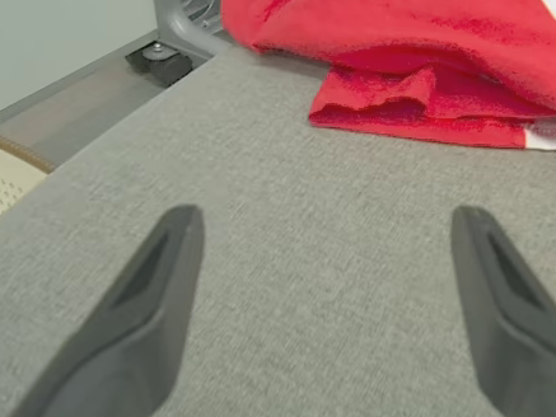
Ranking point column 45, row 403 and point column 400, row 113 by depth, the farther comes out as point column 400, row 113.
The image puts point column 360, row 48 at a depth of 303 mm.
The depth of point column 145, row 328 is 85 mm.
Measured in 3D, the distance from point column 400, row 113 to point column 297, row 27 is 73 mm.
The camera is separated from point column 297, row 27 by 327 mm.
